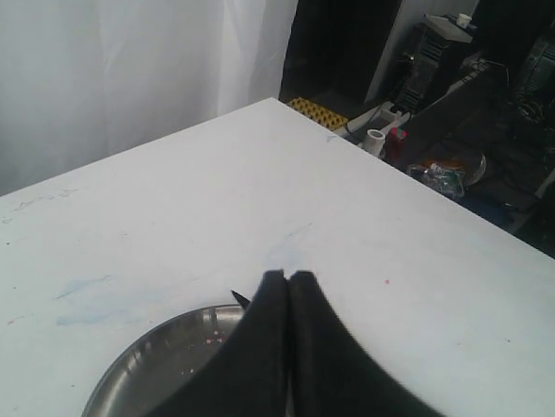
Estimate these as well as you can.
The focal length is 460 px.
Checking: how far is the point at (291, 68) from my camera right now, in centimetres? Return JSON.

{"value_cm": 252.9}

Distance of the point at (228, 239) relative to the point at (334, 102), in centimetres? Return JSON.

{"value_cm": 202.4}

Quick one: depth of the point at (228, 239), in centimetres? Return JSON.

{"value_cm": 56.6}

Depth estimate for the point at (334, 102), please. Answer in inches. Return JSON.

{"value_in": 97.0}

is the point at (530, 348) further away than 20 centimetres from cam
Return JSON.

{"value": true}

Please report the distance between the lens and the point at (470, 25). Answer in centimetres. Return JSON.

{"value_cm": 222.6}

